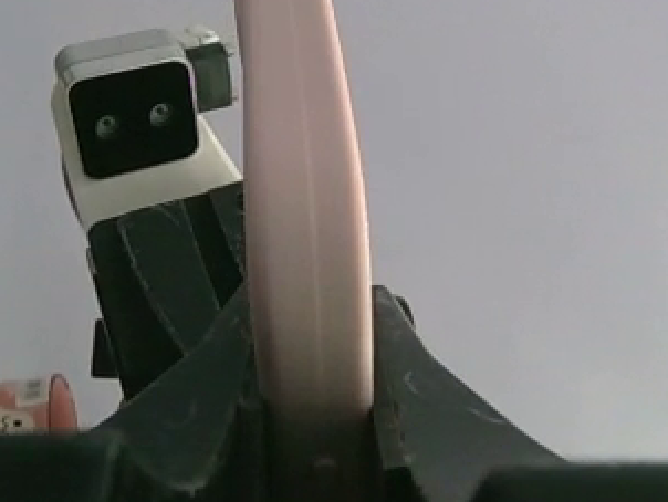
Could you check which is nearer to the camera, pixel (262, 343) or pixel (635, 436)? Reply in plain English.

Of pixel (262, 343) and pixel (635, 436), the shallower in depth is pixel (262, 343).

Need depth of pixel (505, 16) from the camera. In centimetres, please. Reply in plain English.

The camera sees pixel (505, 16) at a depth of 86.2 centimetres.

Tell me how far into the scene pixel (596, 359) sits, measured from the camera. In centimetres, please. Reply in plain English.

Along the camera's viewing axis, pixel (596, 359) is 91.6 centimetres out.

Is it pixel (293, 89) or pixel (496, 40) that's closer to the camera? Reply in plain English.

Between pixel (293, 89) and pixel (496, 40), the one closer to the camera is pixel (293, 89).

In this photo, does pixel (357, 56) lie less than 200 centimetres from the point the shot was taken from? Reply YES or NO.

YES.

